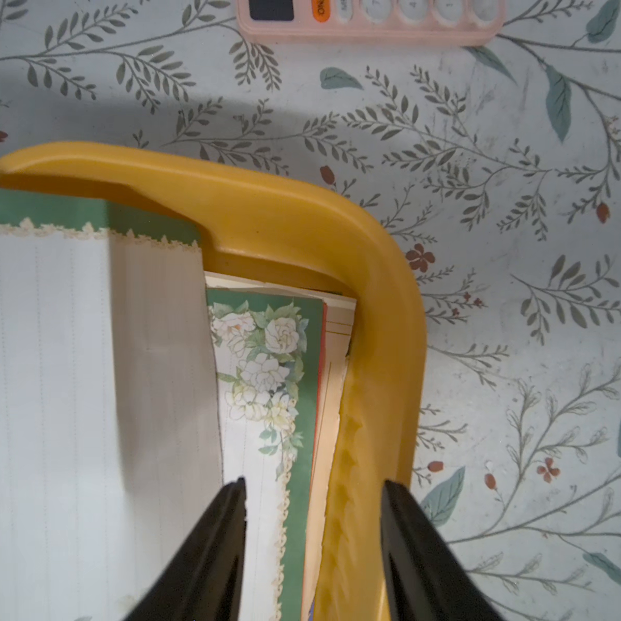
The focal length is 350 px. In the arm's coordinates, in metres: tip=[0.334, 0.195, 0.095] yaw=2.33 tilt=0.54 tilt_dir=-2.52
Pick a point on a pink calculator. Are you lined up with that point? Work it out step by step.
Pink calculator: at (420, 22)
Going straight down, the gripper lands at: (309, 432)
Gap right in the image ~ 0.056 m
Gap up in the image ~ 0.192 m
Image right, in the arm's axes = (cos(yaw), sin(yaw)) = (cos(2.33), sin(2.33)) = (-0.688, 0.725)
Image up, in the arm's axes = (-sin(yaw), cos(yaw)) = (-0.725, -0.688)
Move = gap right * image right + gap up * image up = 0.056 * (-0.688, 0.725) + 0.192 * (-0.725, -0.688) = (-0.178, -0.091) m
New position = tip + move = (0.334, 0.195) + (-0.178, -0.091) = (0.156, 0.104) m
Length of the move = sqrt((-0.178)**2 + (-0.091)**2) = 0.200 m
Lined up (within 0.02 m)? 0.200 >= 0.02, so no
